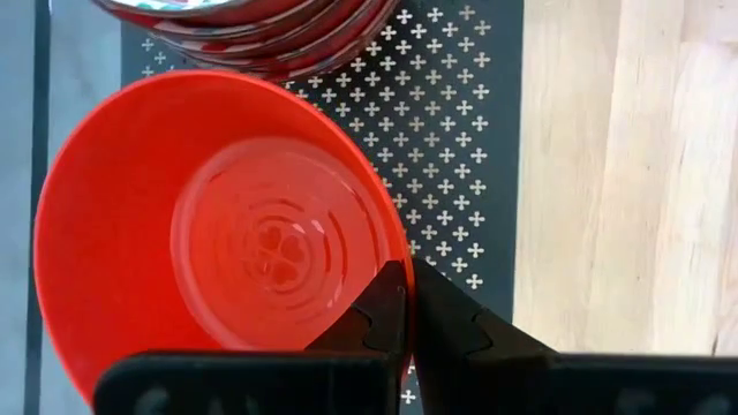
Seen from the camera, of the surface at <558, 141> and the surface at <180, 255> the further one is the surface at <558, 141>.
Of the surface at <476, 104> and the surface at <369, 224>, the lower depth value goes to the surface at <369, 224>.
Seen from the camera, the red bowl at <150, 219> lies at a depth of 0.141 meters.
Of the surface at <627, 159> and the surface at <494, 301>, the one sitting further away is the surface at <627, 159>.
